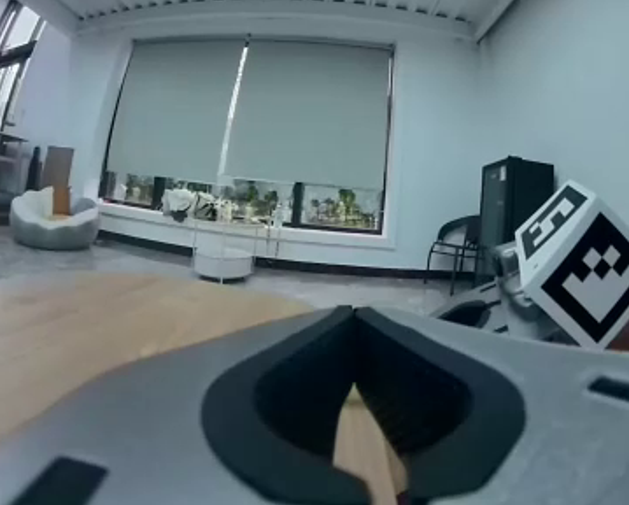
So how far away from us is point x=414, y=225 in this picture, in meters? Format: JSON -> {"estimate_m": 2.514}
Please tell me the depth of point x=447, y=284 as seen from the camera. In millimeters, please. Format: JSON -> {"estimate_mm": 2291}
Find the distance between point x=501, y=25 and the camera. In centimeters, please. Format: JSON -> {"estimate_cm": 160.8}
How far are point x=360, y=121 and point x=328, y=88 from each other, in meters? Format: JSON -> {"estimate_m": 0.519}
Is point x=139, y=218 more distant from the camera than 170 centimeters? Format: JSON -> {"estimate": true}
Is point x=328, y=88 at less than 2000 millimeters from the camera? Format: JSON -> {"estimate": false}
